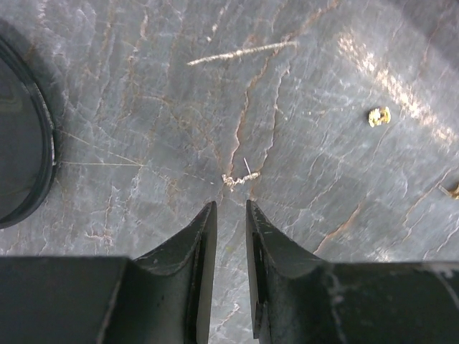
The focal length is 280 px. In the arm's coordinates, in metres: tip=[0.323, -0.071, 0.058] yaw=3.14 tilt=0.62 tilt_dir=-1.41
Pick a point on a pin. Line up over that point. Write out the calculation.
Pin: at (244, 177)
Going straight down, the gripper lands at: (239, 181)
Gap right in the picture ≈ 0.004 m
Gap up in the picture ≈ 0.003 m
Picture right, in the arm's axes = (cos(yaw), sin(yaw)) = (cos(3.14), sin(3.14)) = (-1.000, 0.002)
Picture up, in the arm's axes = (-sin(yaw), cos(yaw)) = (-0.002, -1.000)
Move = gap right × picture right + gap up × picture up = 0.004 × (-1.000, 0.002) + 0.003 × (-0.002, -1.000) = (-0.004, -0.003) m
Target = tip + move = (0.323, -0.071) + (-0.004, -0.003) = (0.319, -0.074) m
Distance to move = √((-0.004)² + (-0.003)²) = 0.005 m
Lined up to begin with (within 0.02 m)? 0.005 < 0.02, so yes
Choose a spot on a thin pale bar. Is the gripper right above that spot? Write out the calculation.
Thin pale bar: at (244, 51)
Going straight down, the gripper lands at: (239, 181)
Gap right in the picture ≈ 0.004 m
Gap up in the picture ≈ 0.083 m
Picture right, in the arm's axes = (cos(yaw), sin(yaw)) = (cos(3.14), sin(3.14)) = (-1.000, 0.002)
Picture up, in the arm's axes = (-sin(yaw), cos(yaw)) = (-0.002, -1.000)
Move = gap right × picture right + gap up × picture up = 0.004 × (-1.000, 0.002) + 0.083 × (-0.002, -1.000) = (-0.004, -0.083) m
Target = tip + move = (0.323, -0.071) + (-0.004, -0.083) = (0.319, -0.154) m
Distance to move = √((-0.004)² + (-0.083)²) = 0.083 m
Lined up (within 0.02 m)? 0.083 ≥ 0.02, so no
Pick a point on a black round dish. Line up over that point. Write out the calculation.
Black round dish: at (18, 143)
Going straight down, the gripper lands at: (239, 181)
Gap right in the picture ≈ -0.152 m
Gap up in the picture ≈ 0.027 m
Picture right, in the arm's axes = (cos(yaw), sin(yaw)) = (cos(3.14), sin(3.14)) = (-1.000, 0.002)
Picture up, in the arm's axes = (-sin(yaw), cos(yaw)) = (-0.002, -1.000)
Move = gap right × picture right + gap up × picture up = -0.152 × (-1.000, 0.002) + 0.027 × (-0.002, -1.000) = (0.152, -0.027) m
Target = tip + move = (0.323, -0.071) + (0.152, -0.027) = (0.475, -0.098) m
Distance to move = √(0.152² + (-0.027)²) = 0.154 m
Lined up to begin with (within 0.02 m)? 0.154 ≥ 0.02, so no
